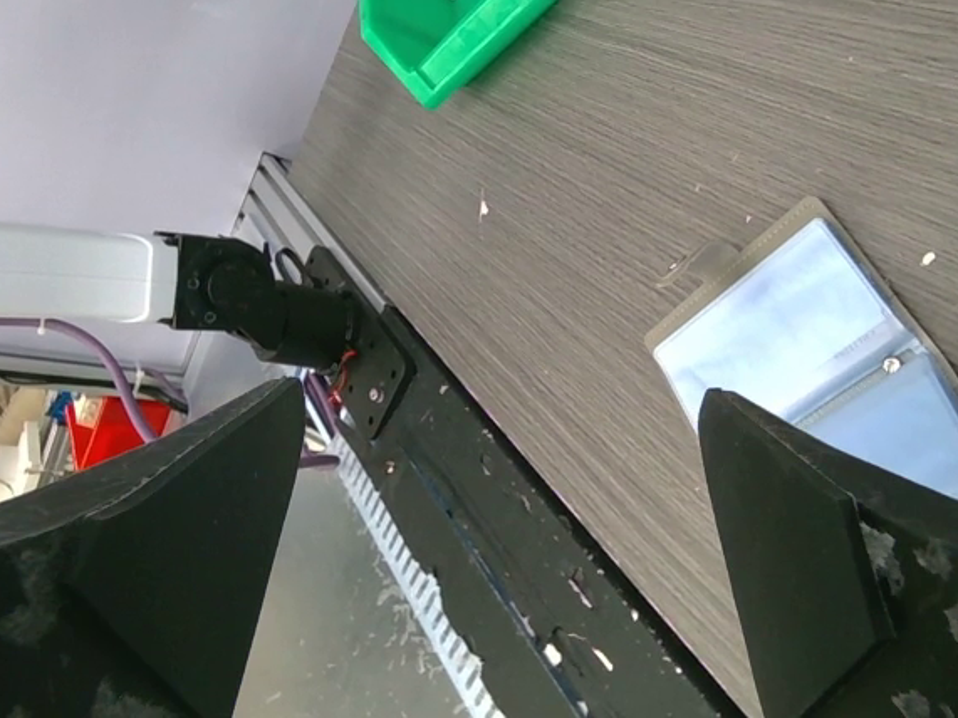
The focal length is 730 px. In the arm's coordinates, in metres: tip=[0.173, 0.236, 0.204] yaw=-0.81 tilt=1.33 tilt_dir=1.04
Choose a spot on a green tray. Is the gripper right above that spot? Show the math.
Green tray: at (438, 46)
Where the gripper would land: (879, 472)
Gap right in the picture ≈ -0.210 m
Gap up in the picture ≈ 0.286 m
Picture right, in the arm's axes = (cos(yaw), sin(yaw)) = (cos(-0.81), sin(-0.81)) = (0.689, -0.724)
Picture up, in the arm's axes = (-sin(yaw), cos(yaw)) = (0.724, 0.689)
Move = gap right × picture right + gap up × picture up = -0.210 × (0.689, -0.724) + 0.286 × (0.724, 0.689) = (0.062, 0.349) m
New position = tip + move = (0.173, 0.236) + (0.062, 0.349) = (0.235, 0.585) m
Length of the move = √(0.062² + 0.349²) = 0.354 m
Lined up (within 0.02 m)? 0.354 ≥ 0.02, so no
